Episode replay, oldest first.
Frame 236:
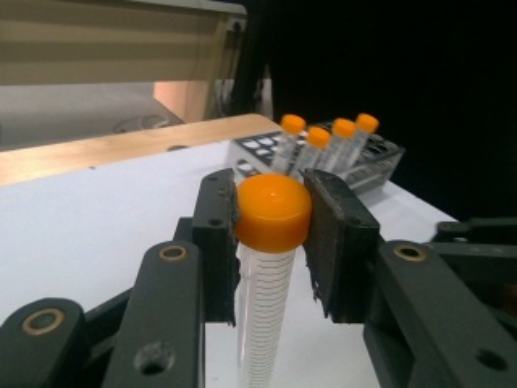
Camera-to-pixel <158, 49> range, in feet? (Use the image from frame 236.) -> 5.1 ft.
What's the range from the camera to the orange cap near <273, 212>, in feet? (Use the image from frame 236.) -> 0.3 ft.
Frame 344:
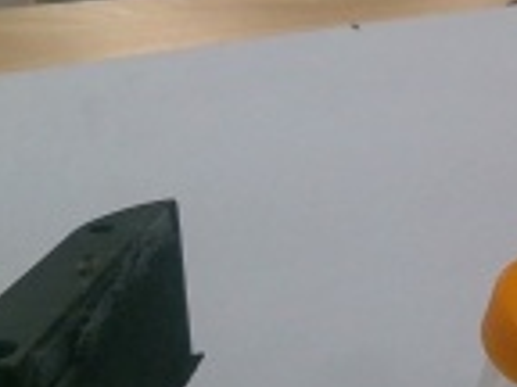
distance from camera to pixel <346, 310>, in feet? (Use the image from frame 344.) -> 0.9 ft.
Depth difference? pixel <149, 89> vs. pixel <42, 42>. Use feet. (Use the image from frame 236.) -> 3.7 ft.
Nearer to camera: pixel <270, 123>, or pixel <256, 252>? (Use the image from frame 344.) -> Pixel <256, 252>.
